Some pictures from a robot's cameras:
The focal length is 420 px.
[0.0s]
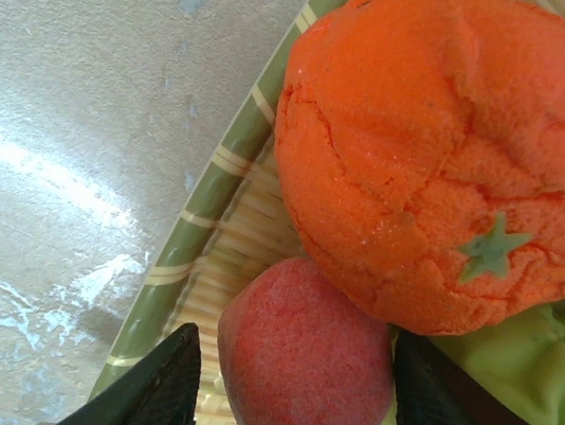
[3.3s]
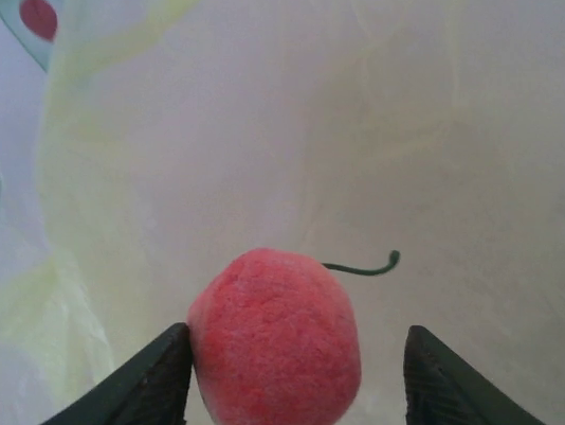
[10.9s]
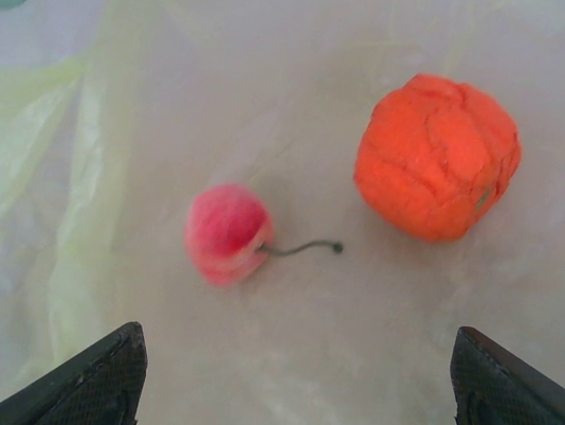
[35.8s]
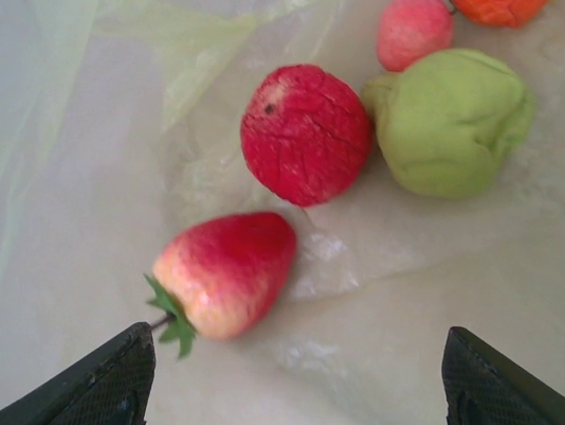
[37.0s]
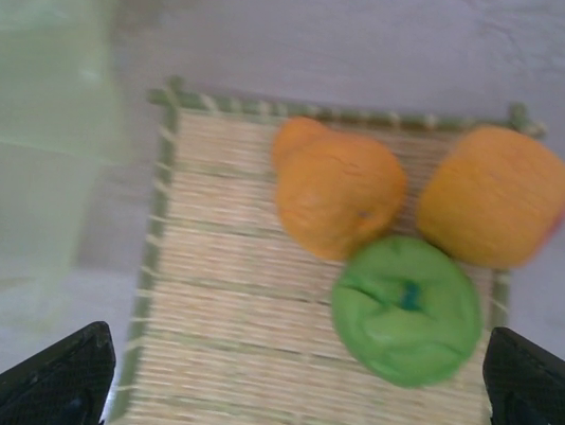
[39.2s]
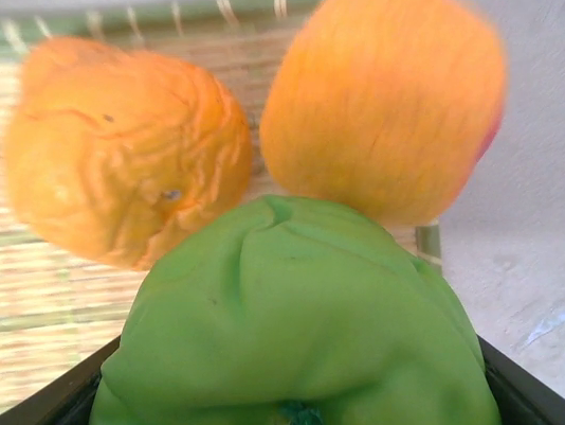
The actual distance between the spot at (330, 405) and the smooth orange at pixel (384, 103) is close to 6.0 centimetres.
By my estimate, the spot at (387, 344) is 6.5 centimetres from the camera.
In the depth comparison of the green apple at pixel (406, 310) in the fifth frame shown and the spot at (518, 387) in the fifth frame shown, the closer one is the spot at (518, 387) in the fifth frame shown.
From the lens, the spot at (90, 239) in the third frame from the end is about 30.3 centimetres away.
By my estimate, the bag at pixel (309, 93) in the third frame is 24.1 centimetres from the camera.
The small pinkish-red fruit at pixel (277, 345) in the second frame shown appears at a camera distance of 9.0 centimetres.
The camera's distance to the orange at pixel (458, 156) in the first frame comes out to 5.1 centimetres.
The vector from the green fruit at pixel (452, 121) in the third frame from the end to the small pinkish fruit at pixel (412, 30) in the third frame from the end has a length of 7.4 centimetres.
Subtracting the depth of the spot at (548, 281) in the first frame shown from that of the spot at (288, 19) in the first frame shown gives 3.2 centimetres.
